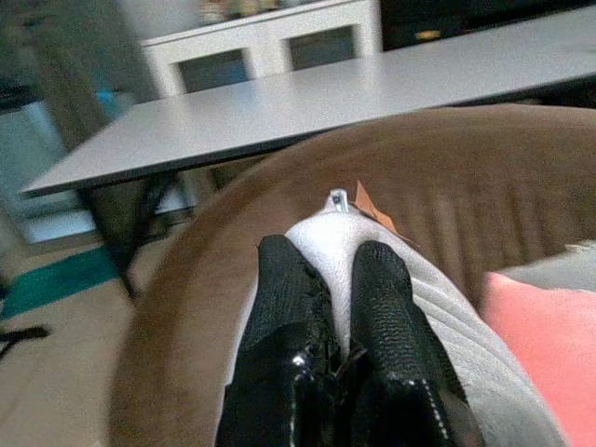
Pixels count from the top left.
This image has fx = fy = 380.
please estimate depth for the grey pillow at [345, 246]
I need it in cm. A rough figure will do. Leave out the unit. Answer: 8
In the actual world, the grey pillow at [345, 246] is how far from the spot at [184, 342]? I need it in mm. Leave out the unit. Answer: 346
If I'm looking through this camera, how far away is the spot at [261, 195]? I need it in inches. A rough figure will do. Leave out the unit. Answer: 20
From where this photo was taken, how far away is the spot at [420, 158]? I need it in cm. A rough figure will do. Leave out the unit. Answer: 52
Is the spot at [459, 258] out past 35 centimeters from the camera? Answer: yes
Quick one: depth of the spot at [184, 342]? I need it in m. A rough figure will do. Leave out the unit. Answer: 0.38
